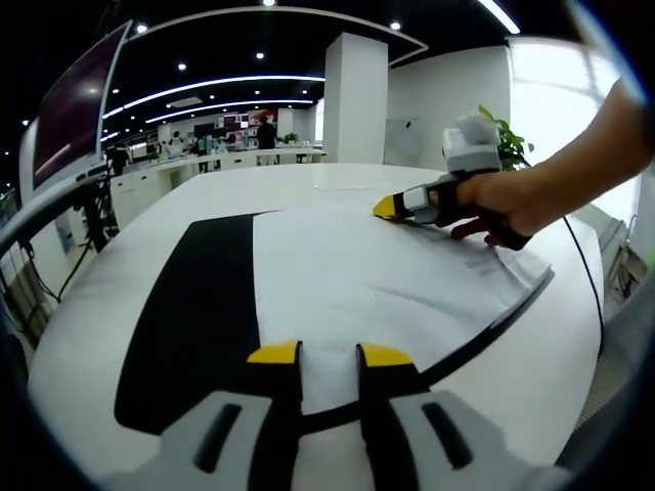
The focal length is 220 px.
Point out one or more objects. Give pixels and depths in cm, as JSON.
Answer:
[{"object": "blank page", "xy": [347, 271], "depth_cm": 18.9}]

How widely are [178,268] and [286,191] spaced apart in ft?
1.053

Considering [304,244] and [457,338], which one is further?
[304,244]

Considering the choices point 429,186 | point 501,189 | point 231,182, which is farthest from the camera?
point 231,182

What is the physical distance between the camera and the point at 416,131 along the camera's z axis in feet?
9.049

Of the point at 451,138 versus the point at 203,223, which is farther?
the point at 203,223

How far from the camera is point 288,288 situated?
6.65 inches

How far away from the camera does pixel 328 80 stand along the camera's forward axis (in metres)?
2.504

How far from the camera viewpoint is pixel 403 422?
4.3 cm

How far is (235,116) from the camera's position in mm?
3922

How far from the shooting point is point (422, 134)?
2.753 metres

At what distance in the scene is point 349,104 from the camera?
7.746 feet

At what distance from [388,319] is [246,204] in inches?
13.54

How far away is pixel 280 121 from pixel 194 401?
720.9 cm

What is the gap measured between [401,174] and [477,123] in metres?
0.703

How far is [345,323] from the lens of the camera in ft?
0.448

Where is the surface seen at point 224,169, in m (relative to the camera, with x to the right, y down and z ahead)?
(-1.110, -0.803, 1.978)

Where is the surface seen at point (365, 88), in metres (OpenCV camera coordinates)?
(0.482, -2.104, 2.298)
